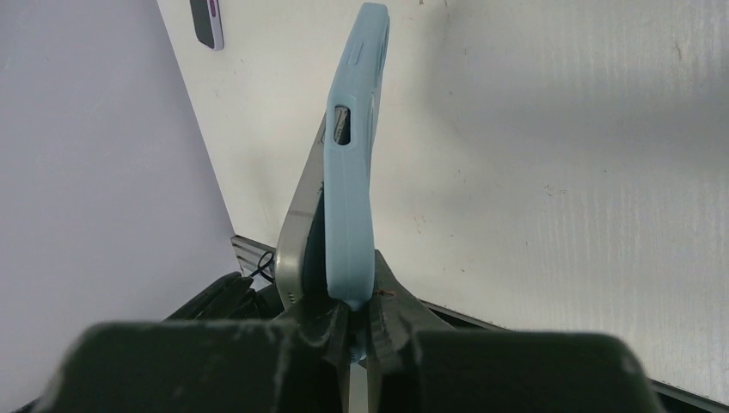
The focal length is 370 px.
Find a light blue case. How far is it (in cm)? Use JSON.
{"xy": [358, 77], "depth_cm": 12.0}
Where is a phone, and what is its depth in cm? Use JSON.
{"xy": [208, 39], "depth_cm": 49.4}
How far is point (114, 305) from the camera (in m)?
0.68
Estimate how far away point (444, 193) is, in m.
0.27
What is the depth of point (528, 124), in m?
0.20
